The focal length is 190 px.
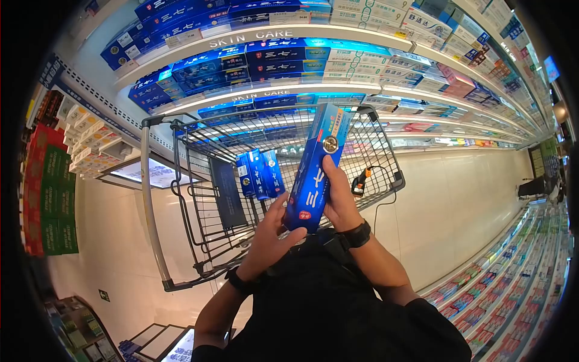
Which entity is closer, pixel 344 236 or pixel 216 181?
pixel 344 236

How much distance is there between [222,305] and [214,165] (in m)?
0.514

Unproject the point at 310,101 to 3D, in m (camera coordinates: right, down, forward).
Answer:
(0.050, -0.349, 0.697)

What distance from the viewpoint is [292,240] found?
0.302m

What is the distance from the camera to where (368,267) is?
0.315m

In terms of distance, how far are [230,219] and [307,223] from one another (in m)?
0.399

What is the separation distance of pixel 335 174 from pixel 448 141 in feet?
5.395

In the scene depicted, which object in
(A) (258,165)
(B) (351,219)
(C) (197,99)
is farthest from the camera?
(A) (258,165)

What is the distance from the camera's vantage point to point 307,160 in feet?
1.020

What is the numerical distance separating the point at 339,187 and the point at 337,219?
63 millimetres

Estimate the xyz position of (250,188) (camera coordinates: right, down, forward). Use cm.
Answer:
(-20.9, 0.3, 78.6)

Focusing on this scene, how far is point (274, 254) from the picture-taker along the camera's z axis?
0.971 feet

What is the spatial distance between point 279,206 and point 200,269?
0.970ft

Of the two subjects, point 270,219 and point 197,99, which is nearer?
point 270,219

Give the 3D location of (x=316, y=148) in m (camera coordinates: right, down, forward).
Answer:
(0.030, -0.065, 0.301)

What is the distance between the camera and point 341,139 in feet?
1.025

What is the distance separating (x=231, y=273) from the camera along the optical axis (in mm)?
294

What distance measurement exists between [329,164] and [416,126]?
108.2cm

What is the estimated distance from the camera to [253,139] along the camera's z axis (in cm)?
90.6

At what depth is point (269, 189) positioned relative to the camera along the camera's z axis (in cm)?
81.4

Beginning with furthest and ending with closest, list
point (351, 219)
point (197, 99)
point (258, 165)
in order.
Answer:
point (258, 165) → point (197, 99) → point (351, 219)

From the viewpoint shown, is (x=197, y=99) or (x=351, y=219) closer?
(x=351, y=219)

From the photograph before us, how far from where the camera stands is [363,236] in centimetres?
31.0
